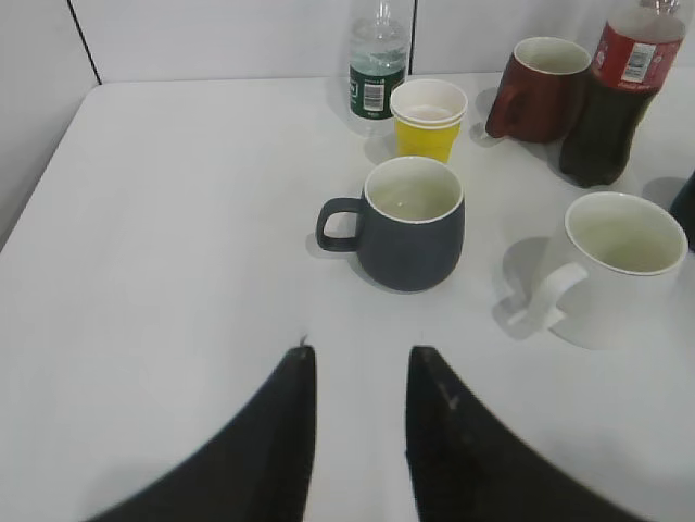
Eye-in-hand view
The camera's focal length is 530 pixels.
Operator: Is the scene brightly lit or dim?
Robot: The scene is brightly and fairly evenly lit, with only soft shadows.
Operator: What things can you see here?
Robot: There are three mugs, a stack of paper cups, a clear bottle with a green label, a bottle of dark drink with a red label, part of a dark object at the right edge, and two black gripper fingers, all over a white table.
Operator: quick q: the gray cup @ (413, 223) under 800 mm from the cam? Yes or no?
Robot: yes
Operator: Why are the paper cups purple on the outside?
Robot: They're not purple; they're yellow and white.
